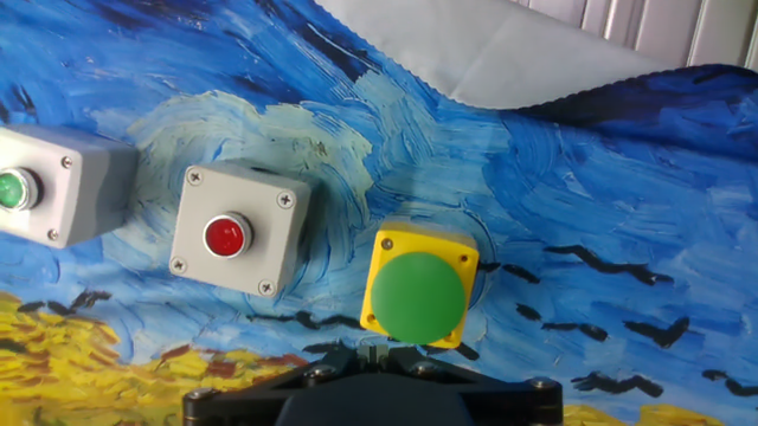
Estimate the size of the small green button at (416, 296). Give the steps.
Physical span ≈ 5.7 cm
Edge pixels: (385, 265), (450, 330)
Span in the image = sqrt((450 - 385)^2 + (330 - 265)^2) = 92 px
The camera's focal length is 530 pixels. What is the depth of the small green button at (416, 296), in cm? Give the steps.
Distance from the camera = focal length * physical span / span in the image = 530 * 5.7 / 92 = 32.8 cm
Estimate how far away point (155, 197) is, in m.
0.426
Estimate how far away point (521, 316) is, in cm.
41.4
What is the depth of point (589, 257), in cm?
40.3
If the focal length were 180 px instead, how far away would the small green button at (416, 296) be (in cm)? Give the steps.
Distance from the camera = focal length * physical span / span in the image = 180 * 5.7 / 92 = 11.2 cm
